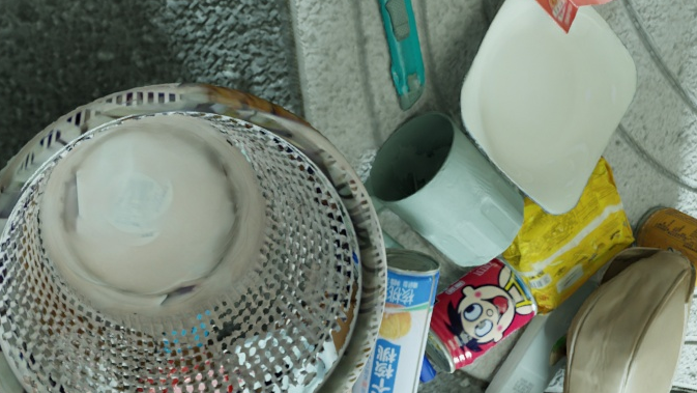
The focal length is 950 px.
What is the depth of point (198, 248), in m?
0.701
